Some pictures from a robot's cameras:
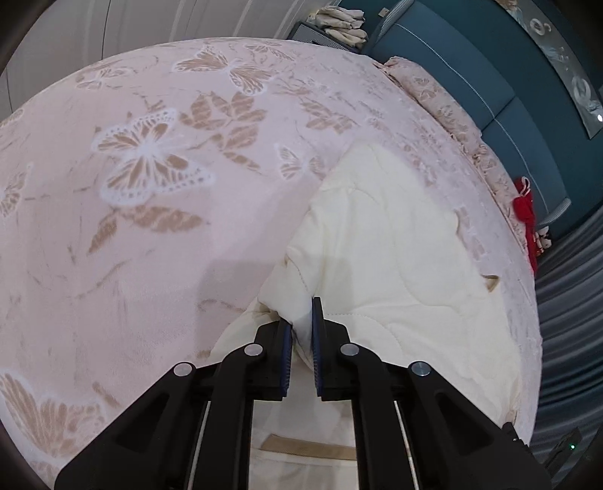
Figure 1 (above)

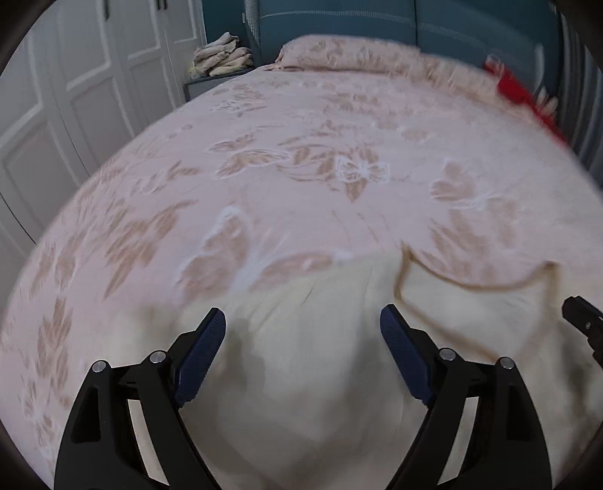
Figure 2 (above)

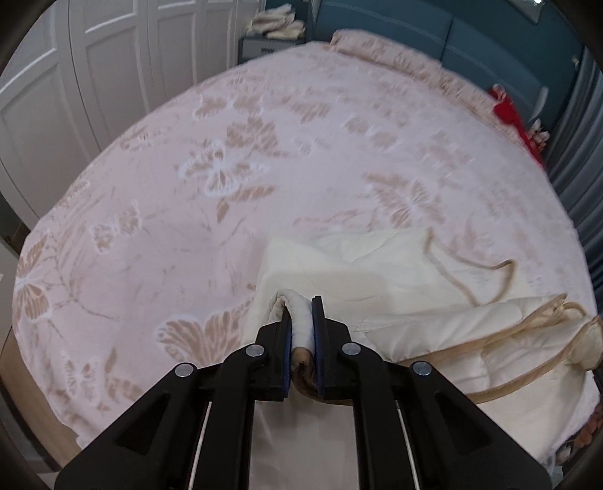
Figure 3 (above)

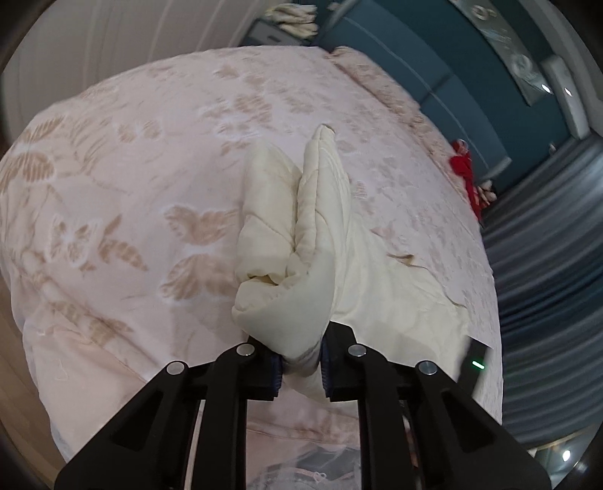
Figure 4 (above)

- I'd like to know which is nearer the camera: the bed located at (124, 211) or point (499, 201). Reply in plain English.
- The bed located at (124, 211), I think.
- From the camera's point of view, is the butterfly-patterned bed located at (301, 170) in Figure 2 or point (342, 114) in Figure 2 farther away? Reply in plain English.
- Point (342, 114) in Figure 2, it's more distant.
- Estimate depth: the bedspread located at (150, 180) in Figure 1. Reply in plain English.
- Estimated at 14.2cm.
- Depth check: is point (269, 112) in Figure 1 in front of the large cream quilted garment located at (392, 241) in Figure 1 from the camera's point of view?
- Nope.
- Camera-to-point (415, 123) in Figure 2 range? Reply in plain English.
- About 36.9cm from the camera.
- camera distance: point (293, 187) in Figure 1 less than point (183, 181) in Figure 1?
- Nope.
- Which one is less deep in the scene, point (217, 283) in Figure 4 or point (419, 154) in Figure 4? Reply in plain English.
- Point (217, 283) in Figure 4 is closer.
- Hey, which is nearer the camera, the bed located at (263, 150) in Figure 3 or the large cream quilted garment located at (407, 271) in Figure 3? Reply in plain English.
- Pretty sure it's the large cream quilted garment.
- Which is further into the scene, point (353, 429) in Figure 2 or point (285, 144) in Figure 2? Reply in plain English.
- The more distant is point (285, 144) in Figure 2.
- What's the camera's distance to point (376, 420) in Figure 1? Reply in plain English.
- About 4.3cm from the camera.
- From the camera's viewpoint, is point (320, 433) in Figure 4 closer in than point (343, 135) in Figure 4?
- Yep.
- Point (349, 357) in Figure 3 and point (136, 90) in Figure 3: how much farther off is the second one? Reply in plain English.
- Estimated 61.9cm.
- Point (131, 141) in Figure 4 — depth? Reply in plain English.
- That's 22.3cm.
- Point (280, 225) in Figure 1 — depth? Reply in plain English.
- About 18.6cm from the camera.
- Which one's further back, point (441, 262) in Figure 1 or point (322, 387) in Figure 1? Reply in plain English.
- It would be point (441, 262) in Figure 1.
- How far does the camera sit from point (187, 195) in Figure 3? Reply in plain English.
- That's 25.5cm.
